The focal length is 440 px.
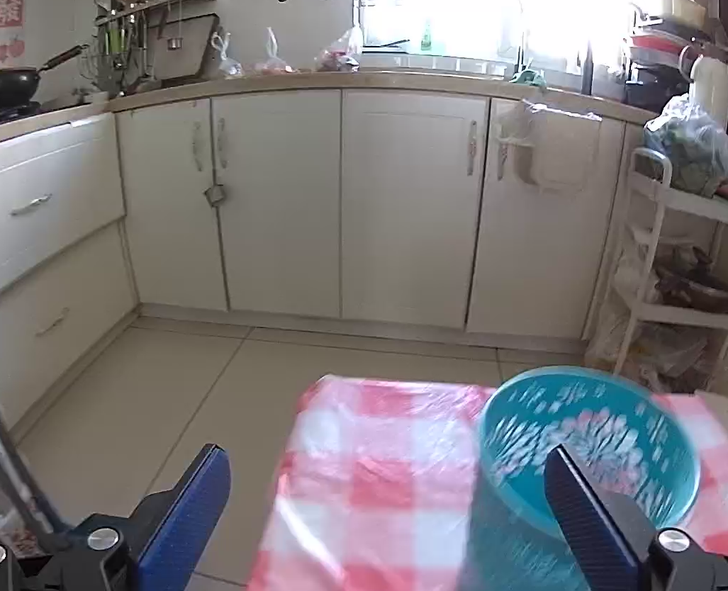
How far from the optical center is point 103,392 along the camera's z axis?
1089mm

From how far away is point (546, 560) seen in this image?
16.5 centimetres

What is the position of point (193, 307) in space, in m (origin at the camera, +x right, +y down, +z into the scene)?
(-0.570, 0.032, 1.389)

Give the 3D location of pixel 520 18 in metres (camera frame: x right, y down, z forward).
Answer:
(0.537, -1.003, 1.257)

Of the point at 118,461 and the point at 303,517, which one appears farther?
the point at 118,461

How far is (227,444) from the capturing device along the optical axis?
956mm

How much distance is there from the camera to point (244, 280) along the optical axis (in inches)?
51.60

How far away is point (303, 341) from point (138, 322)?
2.079ft

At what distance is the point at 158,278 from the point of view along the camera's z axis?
4.434 ft

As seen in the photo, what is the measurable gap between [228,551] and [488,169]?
1050mm

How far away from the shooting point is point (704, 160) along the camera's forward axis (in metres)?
0.702

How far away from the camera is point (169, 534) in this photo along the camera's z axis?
0.075 m

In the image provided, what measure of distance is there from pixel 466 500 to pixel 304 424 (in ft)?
0.576

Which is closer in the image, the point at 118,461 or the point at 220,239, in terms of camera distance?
the point at 118,461

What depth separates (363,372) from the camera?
1.214 m

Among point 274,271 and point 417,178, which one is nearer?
point 417,178

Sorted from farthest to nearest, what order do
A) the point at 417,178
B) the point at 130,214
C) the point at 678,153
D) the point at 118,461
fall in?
the point at 130,214 → the point at 417,178 → the point at 118,461 → the point at 678,153

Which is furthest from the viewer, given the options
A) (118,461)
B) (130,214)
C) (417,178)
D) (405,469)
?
(130,214)

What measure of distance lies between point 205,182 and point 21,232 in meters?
0.546

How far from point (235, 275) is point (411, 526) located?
3.633ft

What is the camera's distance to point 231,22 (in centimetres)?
141.1

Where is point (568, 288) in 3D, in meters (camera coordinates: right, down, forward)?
(0.580, -0.029, 1.147)

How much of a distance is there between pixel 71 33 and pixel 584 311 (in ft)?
7.307
